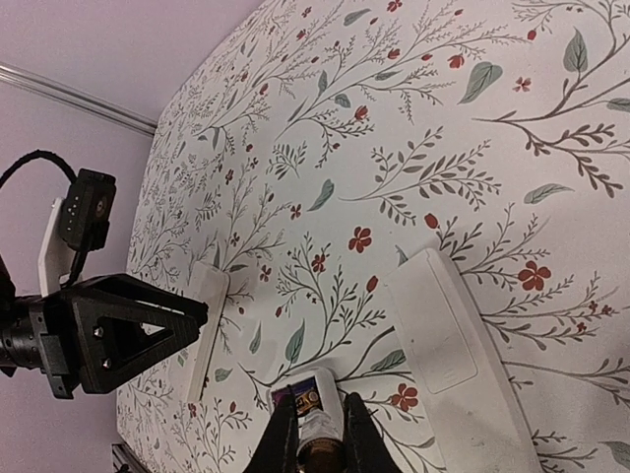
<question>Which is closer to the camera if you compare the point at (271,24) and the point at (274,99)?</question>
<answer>the point at (274,99)</answer>
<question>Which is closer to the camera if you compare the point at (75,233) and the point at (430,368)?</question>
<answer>the point at (430,368)</answer>
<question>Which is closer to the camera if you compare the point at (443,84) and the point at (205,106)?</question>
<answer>the point at (443,84)</answer>
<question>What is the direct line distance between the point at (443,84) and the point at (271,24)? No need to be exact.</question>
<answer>31 centimetres</answer>
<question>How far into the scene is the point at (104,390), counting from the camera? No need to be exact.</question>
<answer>17 centimetres</answer>
